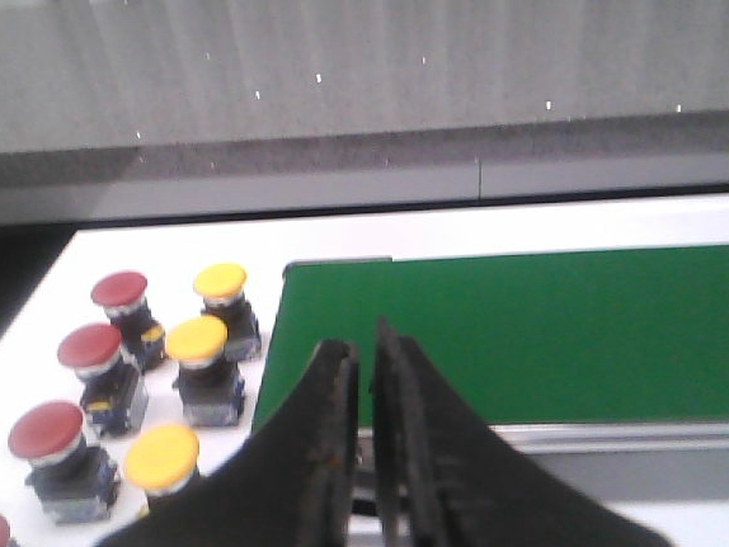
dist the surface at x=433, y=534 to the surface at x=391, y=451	0.032m
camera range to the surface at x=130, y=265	0.592m
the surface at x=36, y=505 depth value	0.399m
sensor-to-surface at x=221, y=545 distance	0.059m
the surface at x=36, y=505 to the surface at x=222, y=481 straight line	0.397m
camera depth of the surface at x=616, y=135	0.560m
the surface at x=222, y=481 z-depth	0.071m
